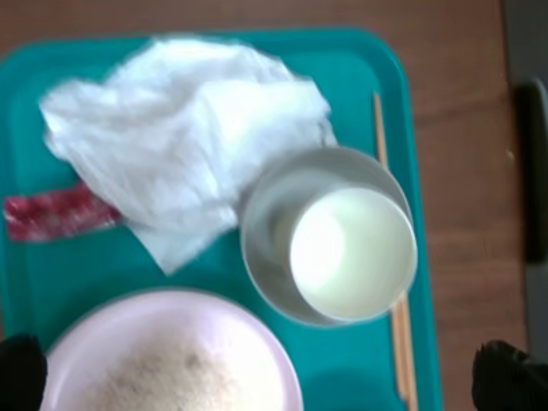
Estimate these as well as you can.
[request] From the wrist camera's view, if the gripper slides right, is it moving toward or away from the wrapper?
[reply] away from
[request] If the gripper shifted slightly right, as seen from its camera, would its distance to the wrapper become larger or smaller?
[reply] larger
